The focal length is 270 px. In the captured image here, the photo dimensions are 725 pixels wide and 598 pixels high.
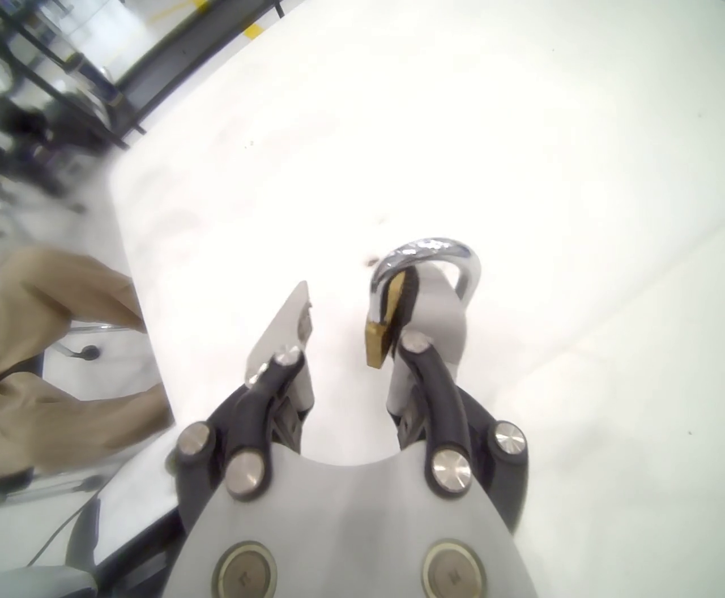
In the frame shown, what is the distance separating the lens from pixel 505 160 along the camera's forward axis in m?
0.188

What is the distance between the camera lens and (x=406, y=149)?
0.217 m

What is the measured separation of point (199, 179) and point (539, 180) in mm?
320

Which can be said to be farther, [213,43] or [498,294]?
[213,43]

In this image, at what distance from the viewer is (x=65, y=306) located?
1.856 ft

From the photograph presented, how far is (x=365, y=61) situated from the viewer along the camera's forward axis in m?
0.263

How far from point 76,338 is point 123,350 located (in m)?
0.375

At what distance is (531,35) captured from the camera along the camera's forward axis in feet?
0.698

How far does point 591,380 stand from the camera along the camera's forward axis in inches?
5.45

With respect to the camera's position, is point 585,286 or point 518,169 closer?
point 585,286

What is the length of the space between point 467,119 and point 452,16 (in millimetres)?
136

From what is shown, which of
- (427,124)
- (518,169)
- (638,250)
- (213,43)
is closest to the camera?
(638,250)

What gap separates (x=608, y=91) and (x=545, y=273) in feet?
0.504

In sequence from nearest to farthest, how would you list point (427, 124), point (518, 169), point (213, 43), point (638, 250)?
point (638, 250), point (518, 169), point (427, 124), point (213, 43)

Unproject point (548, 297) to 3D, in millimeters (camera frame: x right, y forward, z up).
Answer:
(113, 156, -5)

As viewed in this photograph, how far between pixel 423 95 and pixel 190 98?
1.077ft

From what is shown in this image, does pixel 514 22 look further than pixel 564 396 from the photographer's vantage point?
Yes

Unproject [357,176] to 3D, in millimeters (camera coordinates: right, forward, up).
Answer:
(1, 224, 93)

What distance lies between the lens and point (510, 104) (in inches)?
7.88

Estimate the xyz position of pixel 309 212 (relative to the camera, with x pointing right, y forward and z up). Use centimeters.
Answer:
(-3.9, 22.8, 6.4)

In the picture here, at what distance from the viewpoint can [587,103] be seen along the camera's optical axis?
0.597 feet

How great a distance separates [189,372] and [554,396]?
25.4 cm

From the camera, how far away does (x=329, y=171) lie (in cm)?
23.6
